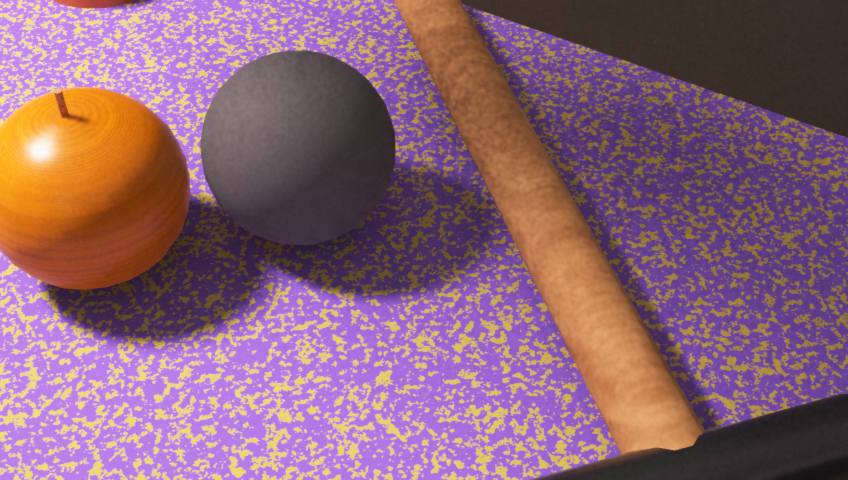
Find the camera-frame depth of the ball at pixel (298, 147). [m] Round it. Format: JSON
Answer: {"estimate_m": 0.38}
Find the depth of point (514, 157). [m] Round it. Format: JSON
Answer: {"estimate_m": 0.42}
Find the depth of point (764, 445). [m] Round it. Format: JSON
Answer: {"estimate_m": 0.34}
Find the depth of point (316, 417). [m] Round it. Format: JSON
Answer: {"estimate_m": 0.38}
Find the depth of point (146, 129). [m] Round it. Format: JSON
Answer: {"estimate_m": 0.39}
